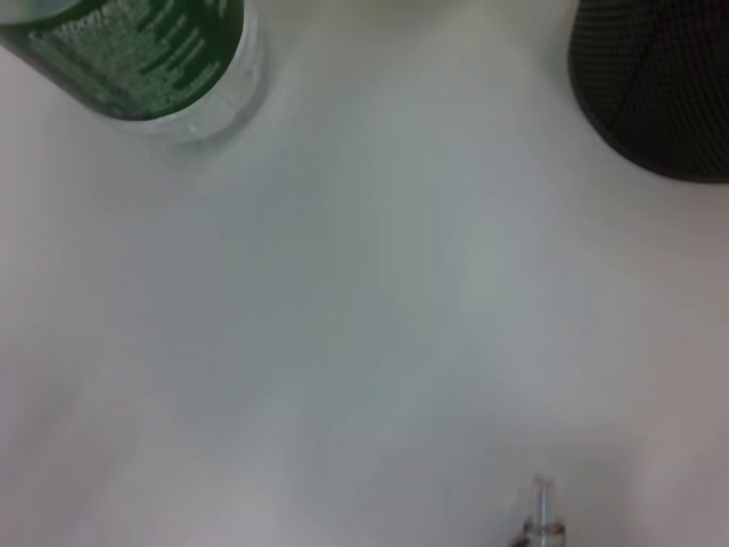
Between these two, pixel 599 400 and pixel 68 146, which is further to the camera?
pixel 68 146

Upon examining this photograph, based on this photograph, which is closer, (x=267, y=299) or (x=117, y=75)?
(x=117, y=75)

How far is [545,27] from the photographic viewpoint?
8.48 inches

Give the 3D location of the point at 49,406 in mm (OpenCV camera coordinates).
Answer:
(-101, 41, 219)

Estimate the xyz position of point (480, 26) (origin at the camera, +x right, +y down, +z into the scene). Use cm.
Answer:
(3.4, -7.8, 21.9)

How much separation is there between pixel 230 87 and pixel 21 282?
96 millimetres

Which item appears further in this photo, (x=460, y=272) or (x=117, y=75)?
(x=460, y=272)

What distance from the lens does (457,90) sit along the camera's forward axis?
216 millimetres

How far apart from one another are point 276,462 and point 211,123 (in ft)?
0.34

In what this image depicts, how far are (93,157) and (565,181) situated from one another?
0.15 metres

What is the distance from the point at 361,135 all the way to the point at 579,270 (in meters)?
0.08

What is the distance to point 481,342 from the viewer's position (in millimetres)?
202

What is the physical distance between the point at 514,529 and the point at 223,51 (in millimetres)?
154

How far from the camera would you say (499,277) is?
205mm

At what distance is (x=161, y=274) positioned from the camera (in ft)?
0.72

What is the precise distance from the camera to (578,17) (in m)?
0.19

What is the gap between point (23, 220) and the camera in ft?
0.76

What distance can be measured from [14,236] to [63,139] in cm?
3.6

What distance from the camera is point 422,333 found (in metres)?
0.20

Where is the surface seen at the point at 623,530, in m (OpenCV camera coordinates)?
(0.068, 0.069, 0.188)

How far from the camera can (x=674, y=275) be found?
197mm
